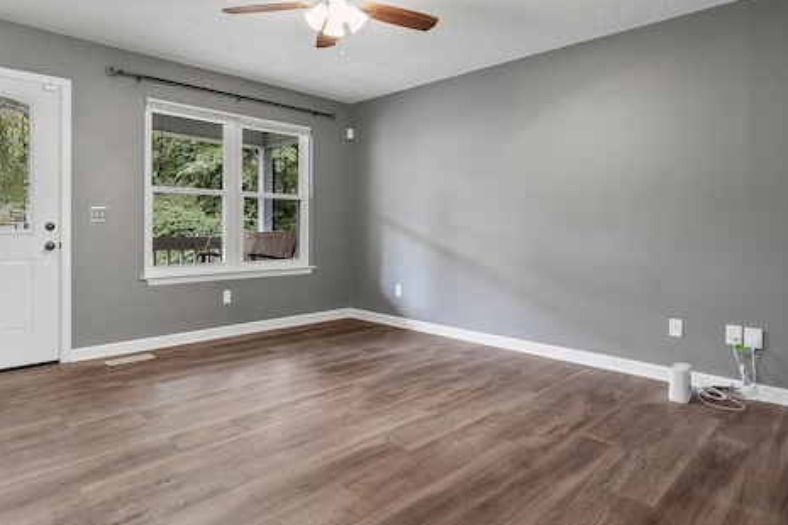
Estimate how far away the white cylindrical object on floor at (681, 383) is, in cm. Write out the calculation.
Opposite edges: (680, 362), (680, 404)
Real size ≈ 25.6 cm
Apparent size = 404 - 362 = 42 px
Focal length ≈ 500 px
Distance = focal length * real size / apparent size = 500 * 25.6 / 42 = 304.8 cm
